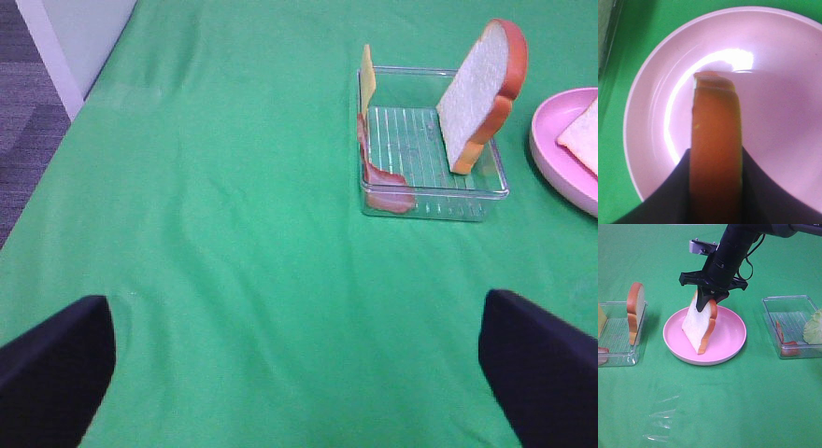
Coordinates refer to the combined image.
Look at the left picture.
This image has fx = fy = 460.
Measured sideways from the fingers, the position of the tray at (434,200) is 13.9 centimetres to the right.
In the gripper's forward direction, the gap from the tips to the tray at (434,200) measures 32.1 centimetres.
